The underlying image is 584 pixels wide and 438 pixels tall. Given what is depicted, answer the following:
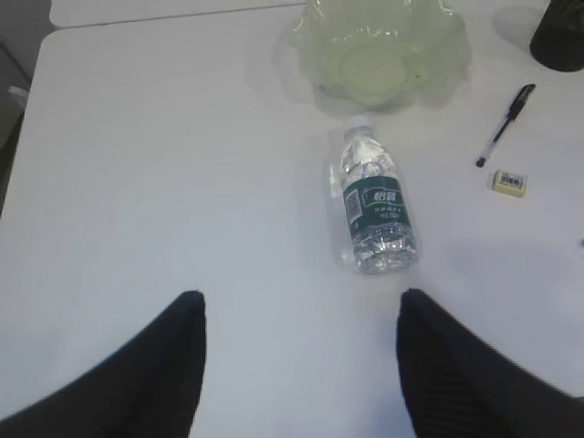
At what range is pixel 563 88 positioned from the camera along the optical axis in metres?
0.58

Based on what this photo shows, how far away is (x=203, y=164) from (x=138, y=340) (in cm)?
45.4

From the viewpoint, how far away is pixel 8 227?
49.8cm

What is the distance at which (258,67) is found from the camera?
0.61 meters

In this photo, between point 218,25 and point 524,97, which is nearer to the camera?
point 524,97

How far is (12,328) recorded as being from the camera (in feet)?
1.45

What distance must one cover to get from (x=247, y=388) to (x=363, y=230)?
18.0 cm

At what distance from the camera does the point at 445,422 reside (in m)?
0.09

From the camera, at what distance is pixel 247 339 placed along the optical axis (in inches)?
16.92

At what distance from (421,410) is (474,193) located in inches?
17.33

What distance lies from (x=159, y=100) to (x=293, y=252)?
0.915ft

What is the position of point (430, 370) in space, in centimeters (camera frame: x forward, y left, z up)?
(9.5, -2.9, -3.5)

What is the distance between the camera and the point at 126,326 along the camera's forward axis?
1.443 ft

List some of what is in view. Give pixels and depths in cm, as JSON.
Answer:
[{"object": "eraser", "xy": [510, 181], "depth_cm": 49.6}]

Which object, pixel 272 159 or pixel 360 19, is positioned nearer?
pixel 272 159

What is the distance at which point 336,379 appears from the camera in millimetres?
410

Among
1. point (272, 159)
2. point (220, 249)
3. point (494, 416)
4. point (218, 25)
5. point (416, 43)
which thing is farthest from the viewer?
point (218, 25)

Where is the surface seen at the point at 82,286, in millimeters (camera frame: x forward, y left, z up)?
(461, 214, -85)
